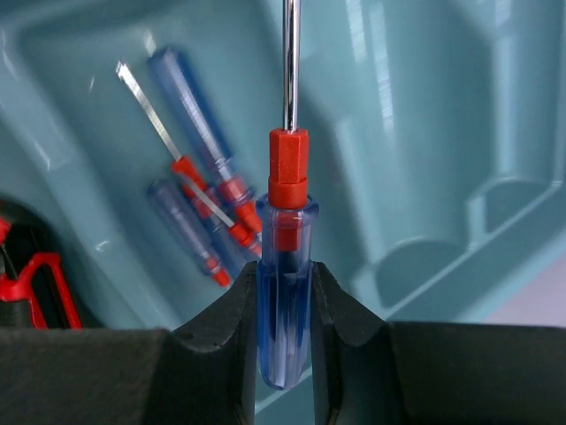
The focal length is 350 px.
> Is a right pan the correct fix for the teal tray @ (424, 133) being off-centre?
yes
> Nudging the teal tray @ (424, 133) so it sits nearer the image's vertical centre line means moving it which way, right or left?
left
